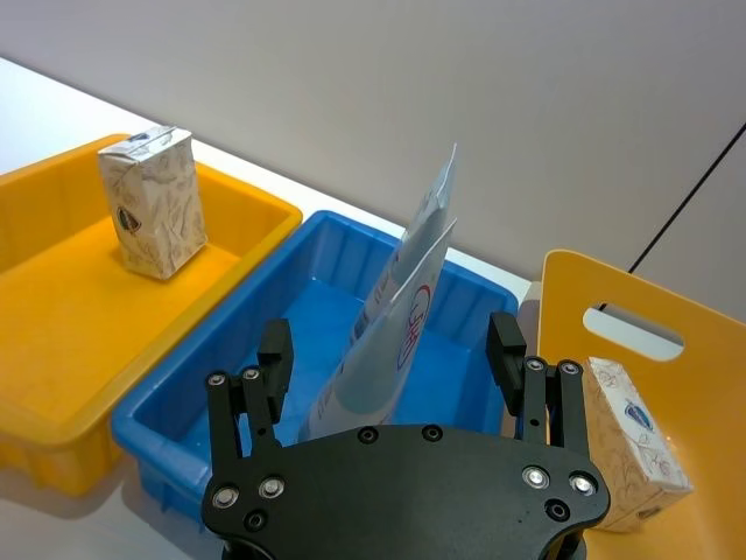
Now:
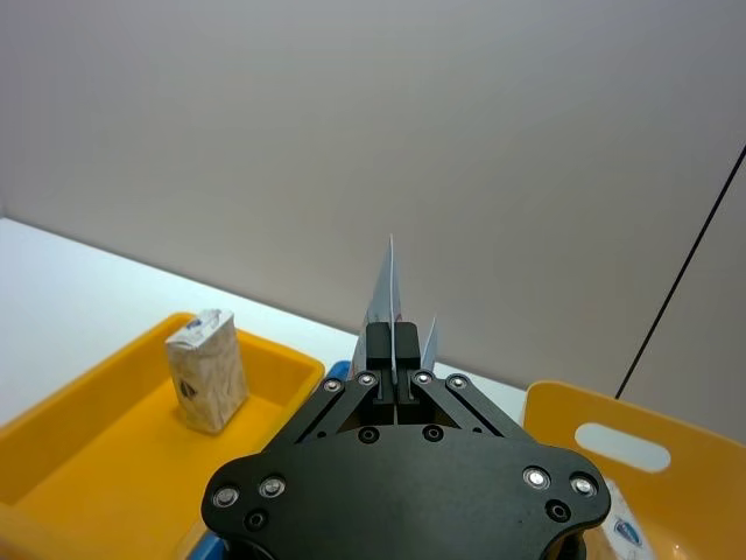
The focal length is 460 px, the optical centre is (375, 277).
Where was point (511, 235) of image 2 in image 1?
[535, 87]
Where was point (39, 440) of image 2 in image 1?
out of view
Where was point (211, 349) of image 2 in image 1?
[160, 171]
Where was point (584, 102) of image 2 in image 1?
out of view
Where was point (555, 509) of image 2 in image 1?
on the gripper
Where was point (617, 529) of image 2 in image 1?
[627, 411]
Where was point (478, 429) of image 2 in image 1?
on the gripper
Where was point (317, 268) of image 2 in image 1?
[296, 114]
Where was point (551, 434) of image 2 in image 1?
[557, 313]
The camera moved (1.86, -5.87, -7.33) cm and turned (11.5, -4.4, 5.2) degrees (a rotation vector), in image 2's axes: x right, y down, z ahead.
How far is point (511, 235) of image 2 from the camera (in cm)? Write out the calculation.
In image 1: (535, 87)
Lens distortion: small
With the camera's turn undone = (535, 87) rotated by (-11.5, 4.4, -5.2) degrees = (551, 170)
Disparity in y = 170 − 235 = -65 px
Pixels from centre = 170 − 277 = -107 px
Depth = (focal length × move down − pixels from centre × move ahead) / disparity = (460 × (-5.87) − (-107) × (-7.33)) / (-65) = (-2700.2 − 784.31) / (-65) = -3484.51 / (-65) = 53.6 cm
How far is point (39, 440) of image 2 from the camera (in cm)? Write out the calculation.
In image 1: out of view, so can't triangulate
Depth by eye ≈ 34.7 cm
